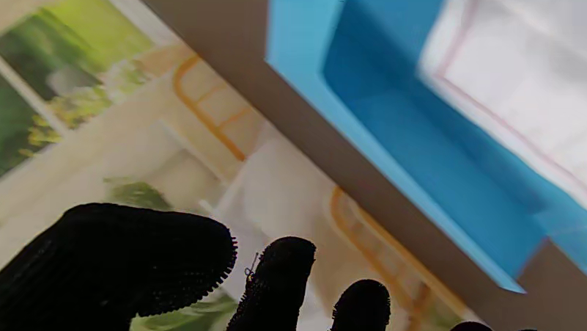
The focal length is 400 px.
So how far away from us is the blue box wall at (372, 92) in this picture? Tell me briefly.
It's about 27.6 cm away.
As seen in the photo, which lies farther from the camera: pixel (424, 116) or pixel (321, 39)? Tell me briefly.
Pixel (424, 116), it's more distant.
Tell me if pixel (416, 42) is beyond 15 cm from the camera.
Yes.
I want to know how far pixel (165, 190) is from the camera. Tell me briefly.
Roughly 50.9 cm from the viewpoint.
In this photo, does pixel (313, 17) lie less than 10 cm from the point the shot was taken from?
No.
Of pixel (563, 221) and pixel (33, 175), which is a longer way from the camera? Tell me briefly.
Pixel (33, 175) is farther.
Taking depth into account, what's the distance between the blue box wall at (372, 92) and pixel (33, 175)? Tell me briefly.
Around 42.8 cm, point to point.
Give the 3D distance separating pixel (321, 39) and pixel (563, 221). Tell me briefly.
20.2 cm or so.
